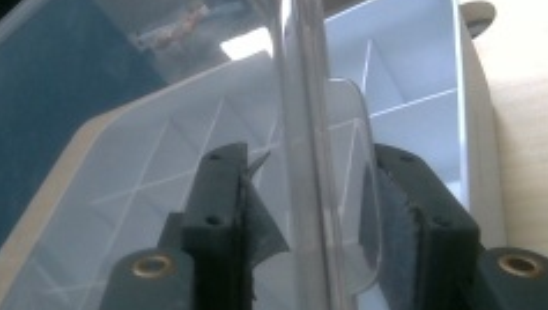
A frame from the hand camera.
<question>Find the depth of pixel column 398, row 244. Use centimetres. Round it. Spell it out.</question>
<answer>nine centimetres</answer>
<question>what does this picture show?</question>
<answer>A close wrist-camera view of a dark two-finger gripper at the edge of a clear plastic lid, with a divided storage box behind it.</answer>
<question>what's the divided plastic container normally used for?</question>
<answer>Sorting and storing small items</answer>
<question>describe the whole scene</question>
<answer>Dark gripper fingers are on either side of the edge of a clear plastic lid. Behind it is a pale container divided into compartments, which look empty where they can be seen. There's a light wood surface on the right and a dark blue-green area at the upper left.</answer>
